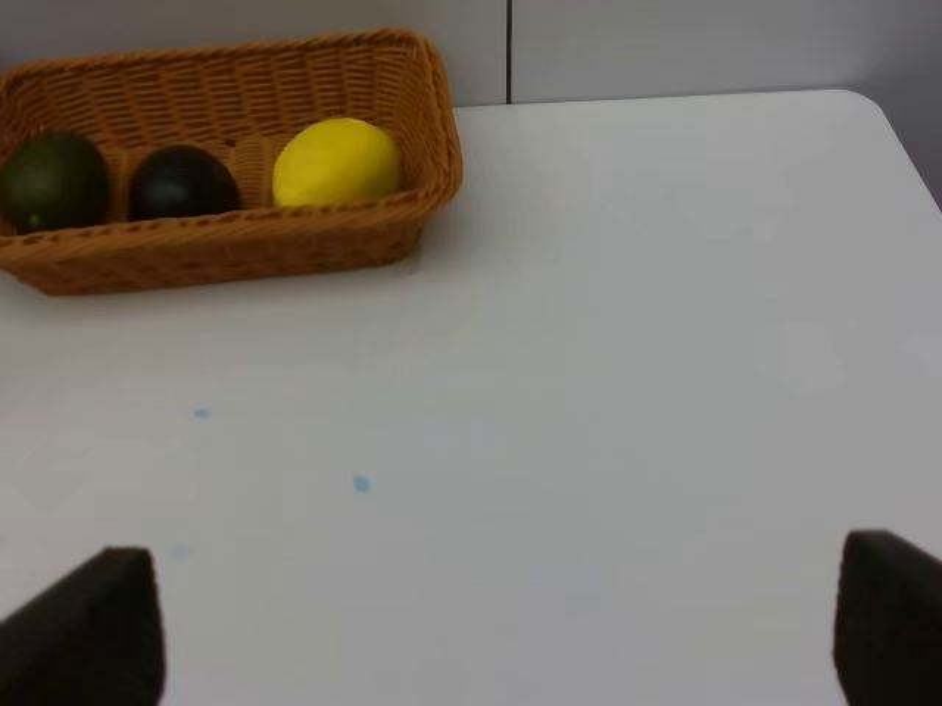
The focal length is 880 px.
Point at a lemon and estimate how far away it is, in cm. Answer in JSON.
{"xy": [342, 161], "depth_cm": 51.7}
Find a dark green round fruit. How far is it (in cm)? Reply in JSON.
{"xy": [181, 183], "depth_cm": 51.0}
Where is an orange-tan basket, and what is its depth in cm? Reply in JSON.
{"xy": [237, 102], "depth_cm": 62.2}
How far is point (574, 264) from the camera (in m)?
0.556
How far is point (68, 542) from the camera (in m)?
0.436
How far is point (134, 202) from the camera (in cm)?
51.6
